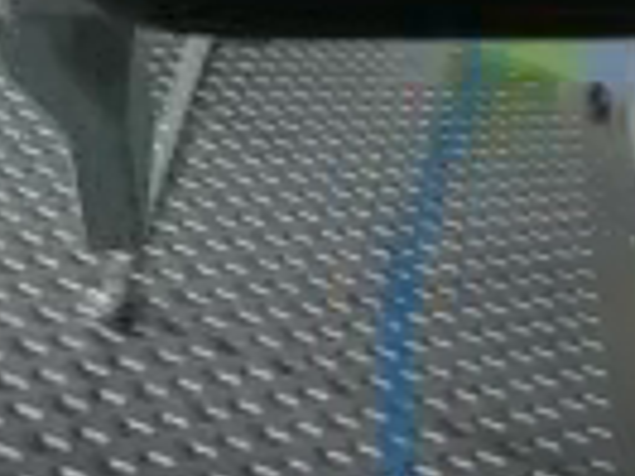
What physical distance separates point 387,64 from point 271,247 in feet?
0.777

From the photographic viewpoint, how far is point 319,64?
72.9 cm

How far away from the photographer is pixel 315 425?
18.16 inches

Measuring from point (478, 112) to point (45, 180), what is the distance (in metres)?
0.279

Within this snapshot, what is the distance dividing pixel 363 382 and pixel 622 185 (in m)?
0.278

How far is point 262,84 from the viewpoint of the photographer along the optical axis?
2.245 ft

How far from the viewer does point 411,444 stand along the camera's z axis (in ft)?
1.542

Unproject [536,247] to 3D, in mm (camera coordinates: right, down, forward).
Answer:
(93, 4, 626)

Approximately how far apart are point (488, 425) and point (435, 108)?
267 millimetres

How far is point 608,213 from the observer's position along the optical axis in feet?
2.246

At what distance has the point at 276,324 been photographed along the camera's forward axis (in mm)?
504

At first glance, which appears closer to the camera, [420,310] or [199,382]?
[199,382]

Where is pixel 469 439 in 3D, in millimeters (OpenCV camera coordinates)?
(50, 66, 483)

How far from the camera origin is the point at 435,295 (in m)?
0.560

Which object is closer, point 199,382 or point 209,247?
point 199,382

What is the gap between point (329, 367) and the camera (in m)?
0.493
